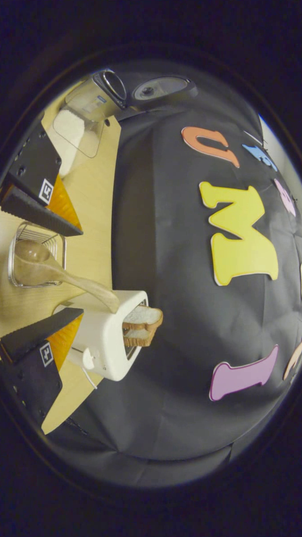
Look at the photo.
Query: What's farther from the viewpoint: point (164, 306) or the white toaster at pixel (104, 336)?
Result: point (164, 306)
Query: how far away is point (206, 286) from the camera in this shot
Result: about 38.4 cm
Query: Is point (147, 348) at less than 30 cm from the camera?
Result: no
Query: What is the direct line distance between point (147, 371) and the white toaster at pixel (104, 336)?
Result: about 34.9 cm
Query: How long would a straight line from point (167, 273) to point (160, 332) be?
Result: about 17.4 cm
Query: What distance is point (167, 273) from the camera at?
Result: about 41.7 cm
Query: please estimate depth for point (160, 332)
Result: about 40.5 cm
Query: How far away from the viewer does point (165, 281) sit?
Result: about 41.6 cm
